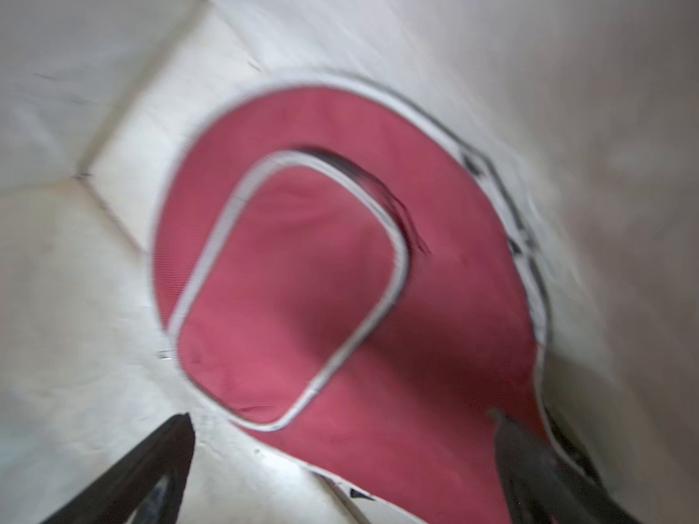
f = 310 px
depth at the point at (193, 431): 8.6 centimetres
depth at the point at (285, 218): 14.0 centimetres
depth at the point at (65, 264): 19.0 centimetres
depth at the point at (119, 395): 19.0 centimetres
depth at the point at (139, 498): 6.4 centimetres
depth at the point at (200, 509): 18.8 centimetres
